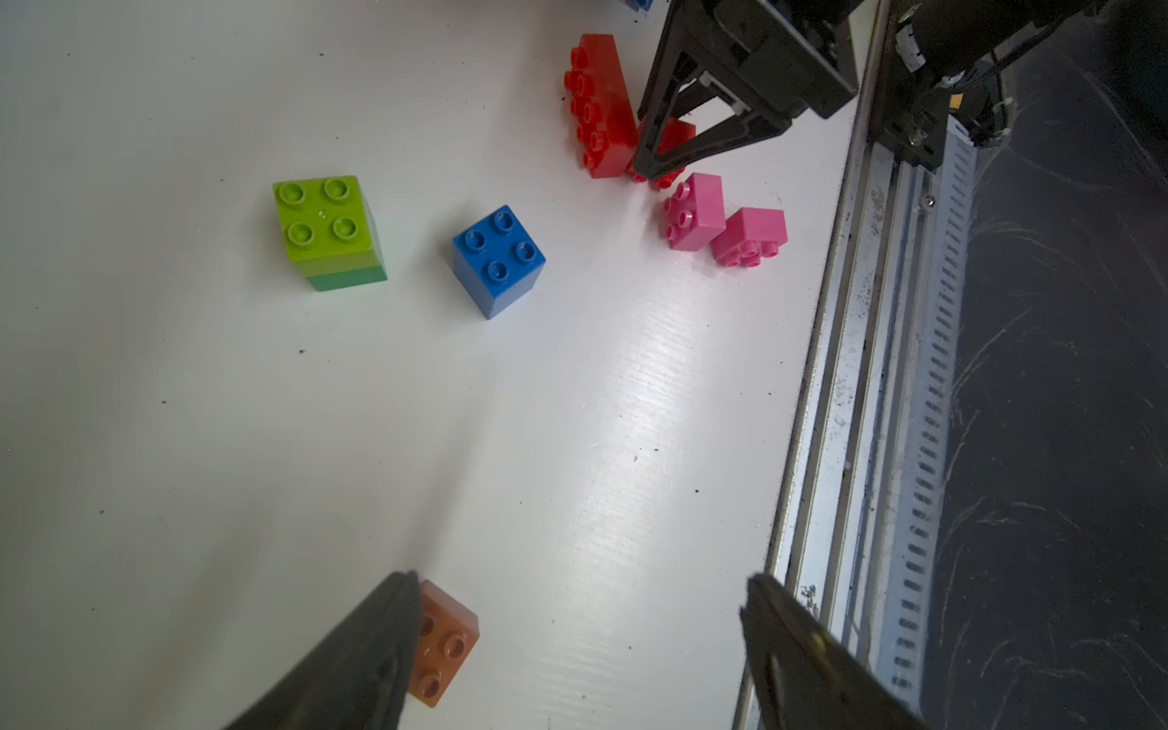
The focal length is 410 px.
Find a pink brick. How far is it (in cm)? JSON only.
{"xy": [695, 212], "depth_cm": 23.5}
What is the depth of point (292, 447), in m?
0.19
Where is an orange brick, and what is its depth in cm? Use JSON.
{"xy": [446, 638], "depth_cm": 16.9}
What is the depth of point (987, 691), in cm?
27.9
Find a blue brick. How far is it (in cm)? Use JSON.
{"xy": [500, 258], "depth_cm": 18.9}
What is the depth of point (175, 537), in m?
0.17
